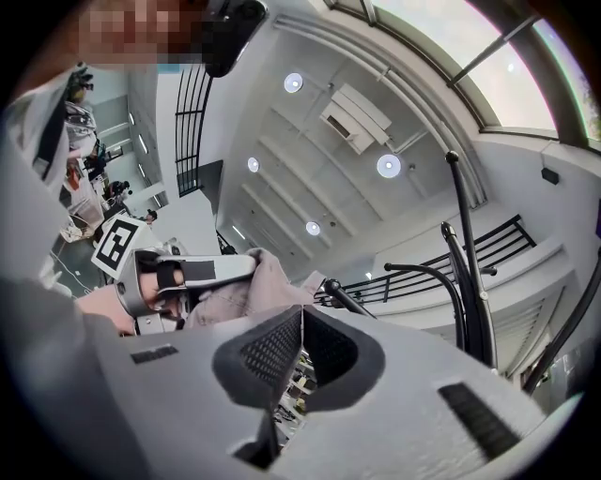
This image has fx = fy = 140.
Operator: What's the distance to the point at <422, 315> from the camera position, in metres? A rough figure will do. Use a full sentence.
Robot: The point at <422, 315> is at a depth of 1.32 m.
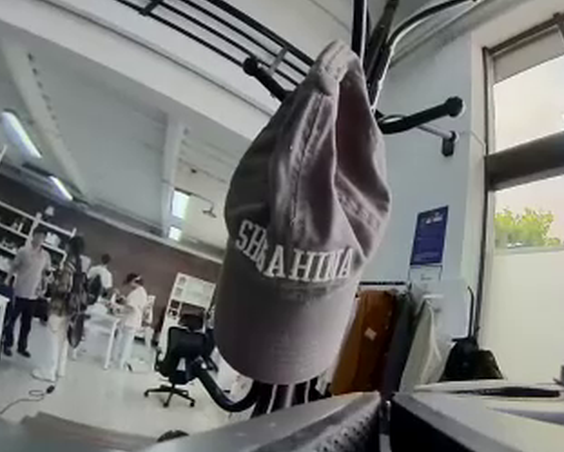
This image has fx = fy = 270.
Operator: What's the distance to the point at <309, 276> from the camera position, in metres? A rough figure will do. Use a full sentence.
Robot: The point at <309, 276> is at a depth of 0.17 m.
